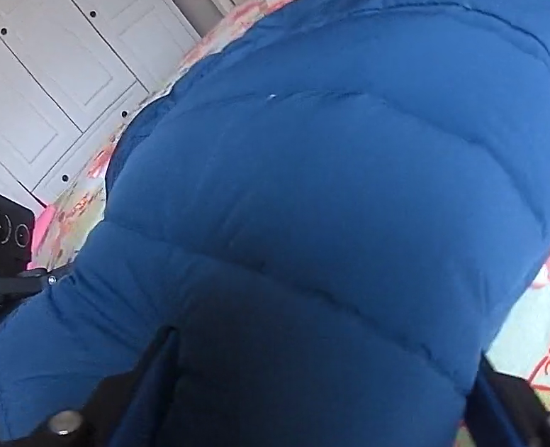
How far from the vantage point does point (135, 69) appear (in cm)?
204.6

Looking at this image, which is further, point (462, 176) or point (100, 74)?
point (100, 74)

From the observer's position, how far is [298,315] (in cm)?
9.6

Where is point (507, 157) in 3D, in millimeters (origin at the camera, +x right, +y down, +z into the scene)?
(62, -18, 104)

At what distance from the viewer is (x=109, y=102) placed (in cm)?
199.5

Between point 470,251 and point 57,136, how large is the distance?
2115 mm

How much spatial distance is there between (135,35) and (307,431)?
229.2 cm

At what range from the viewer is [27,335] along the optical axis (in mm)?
133

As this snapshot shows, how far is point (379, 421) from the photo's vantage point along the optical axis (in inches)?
3.30

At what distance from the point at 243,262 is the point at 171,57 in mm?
2283

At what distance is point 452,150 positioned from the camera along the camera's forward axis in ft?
0.335

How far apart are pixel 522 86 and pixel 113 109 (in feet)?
7.071

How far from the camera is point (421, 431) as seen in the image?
3.32 inches

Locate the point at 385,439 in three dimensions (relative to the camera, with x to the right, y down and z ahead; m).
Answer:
(0.023, 0.046, 0.083)

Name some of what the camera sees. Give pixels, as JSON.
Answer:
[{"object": "blue padded jacket", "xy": [354, 199]}]

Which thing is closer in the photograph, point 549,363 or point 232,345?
point 232,345

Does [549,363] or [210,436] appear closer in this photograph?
[210,436]

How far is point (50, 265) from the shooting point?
0.483 m
